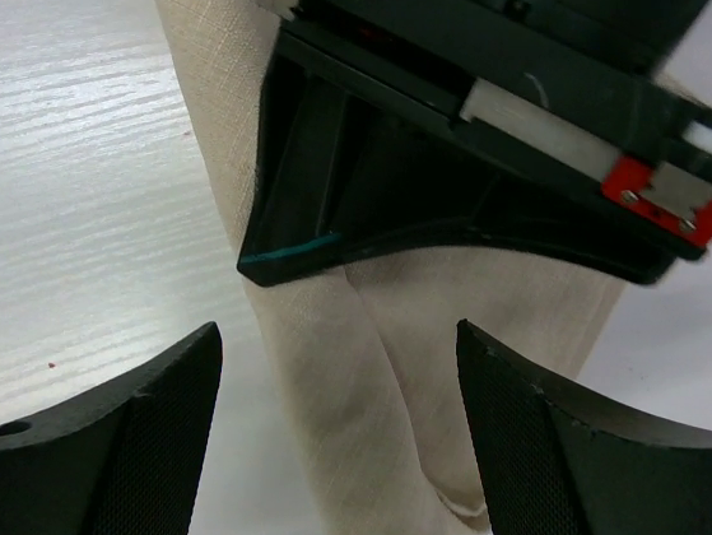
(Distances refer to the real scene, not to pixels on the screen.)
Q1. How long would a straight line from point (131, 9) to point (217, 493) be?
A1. roughly 180 millimetres

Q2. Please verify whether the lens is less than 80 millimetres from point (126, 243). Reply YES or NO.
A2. NO

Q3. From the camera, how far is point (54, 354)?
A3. roughly 174 millimetres

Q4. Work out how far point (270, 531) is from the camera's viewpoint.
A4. roughly 195 millimetres

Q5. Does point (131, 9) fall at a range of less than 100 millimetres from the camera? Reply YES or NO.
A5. NO

